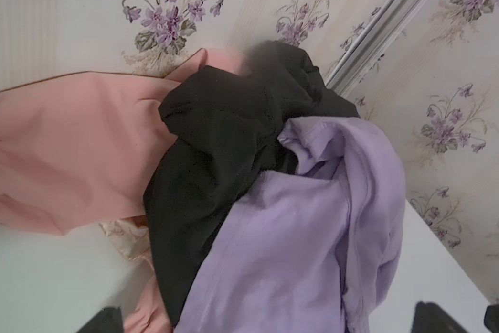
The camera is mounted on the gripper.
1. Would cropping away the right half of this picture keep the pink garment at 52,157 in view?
yes
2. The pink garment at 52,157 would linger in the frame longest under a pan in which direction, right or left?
left
